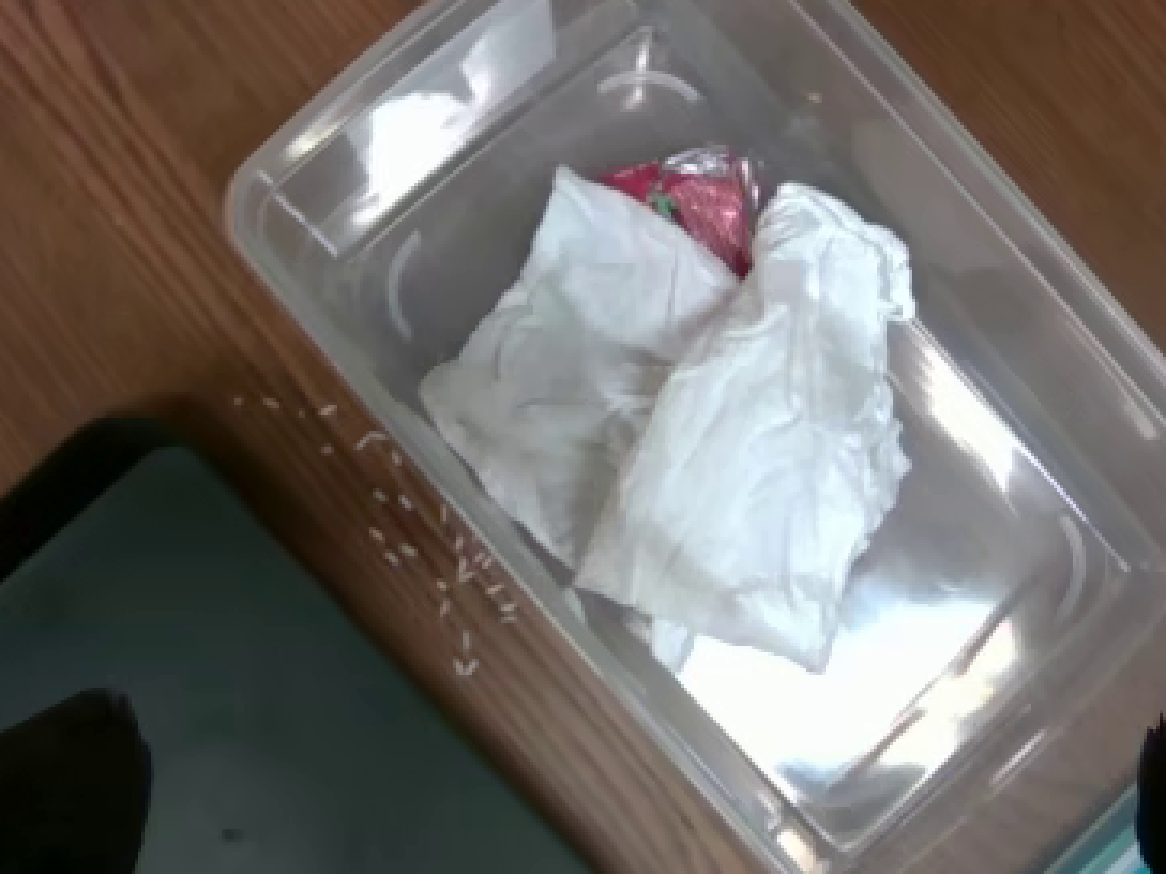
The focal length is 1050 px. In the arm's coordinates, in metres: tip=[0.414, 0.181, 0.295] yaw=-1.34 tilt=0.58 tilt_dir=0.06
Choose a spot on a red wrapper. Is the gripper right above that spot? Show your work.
Red wrapper: pixel (698, 184)
Going straight down, the gripper lands at: (564, 580)
Error right in the image: about 0.048 m
Error up in the image: about 0.141 m
Image right, in the arm's axes = (cos(yaw), sin(yaw)) = (cos(-1.34), sin(-1.34)) = (0.229, -0.973)
Image up, in the arm's axes = (-sin(yaw), cos(yaw)) = (0.973, 0.229)
Move = error right * image right + error up * image up = 0.048 * (0.229, -0.973) + 0.141 * (0.973, 0.229) = (0.148, -0.014) m
Goal = tip + move = (0.414, 0.181) + (0.148, -0.014) = (0.562, 0.167) m
Distance to move = sqrt(0.148^2 + (-0.014)^2) = 0.149 m
Lined up (within 0.02 m)? 0.149 >= 0.02, so no
